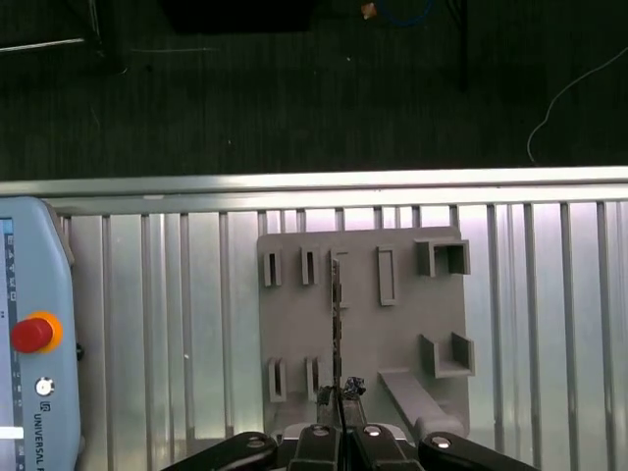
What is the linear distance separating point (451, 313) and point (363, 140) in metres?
0.91

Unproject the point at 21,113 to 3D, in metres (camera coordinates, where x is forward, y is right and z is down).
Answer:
(1.180, -0.895, -0.391)

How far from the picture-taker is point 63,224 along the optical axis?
389 millimetres

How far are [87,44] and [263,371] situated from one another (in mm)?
1130

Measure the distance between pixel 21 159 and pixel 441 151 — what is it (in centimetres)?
130.2

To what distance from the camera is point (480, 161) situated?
1.24 m

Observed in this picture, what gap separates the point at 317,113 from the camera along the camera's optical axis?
121.0 cm

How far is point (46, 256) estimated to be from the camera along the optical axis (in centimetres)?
34.8

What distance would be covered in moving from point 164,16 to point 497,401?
1.34m

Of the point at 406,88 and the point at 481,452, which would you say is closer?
the point at 481,452

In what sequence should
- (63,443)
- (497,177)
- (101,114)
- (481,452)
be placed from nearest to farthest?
(481,452)
(63,443)
(497,177)
(101,114)

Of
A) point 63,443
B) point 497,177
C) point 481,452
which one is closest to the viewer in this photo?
point 481,452

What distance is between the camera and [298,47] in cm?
121.6

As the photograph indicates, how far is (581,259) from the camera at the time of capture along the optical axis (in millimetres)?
406

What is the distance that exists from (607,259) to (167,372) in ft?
1.55

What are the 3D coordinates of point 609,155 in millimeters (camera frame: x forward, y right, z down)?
(1261, 975, -280)

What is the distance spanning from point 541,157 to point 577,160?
0.12 m

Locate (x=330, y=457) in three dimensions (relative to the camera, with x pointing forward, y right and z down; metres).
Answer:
(0.098, 0.004, 0.055)

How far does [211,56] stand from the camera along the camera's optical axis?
1.20m

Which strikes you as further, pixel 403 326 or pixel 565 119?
pixel 565 119

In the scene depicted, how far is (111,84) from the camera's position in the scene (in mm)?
1187

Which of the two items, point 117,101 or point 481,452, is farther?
point 117,101

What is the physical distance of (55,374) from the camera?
0.35 metres
